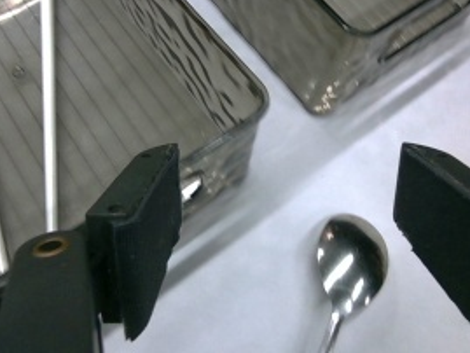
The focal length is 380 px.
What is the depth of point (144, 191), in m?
0.075
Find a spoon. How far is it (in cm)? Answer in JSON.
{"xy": [352, 249], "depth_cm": 19.3}
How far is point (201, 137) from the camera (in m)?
0.215
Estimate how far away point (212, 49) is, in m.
0.159
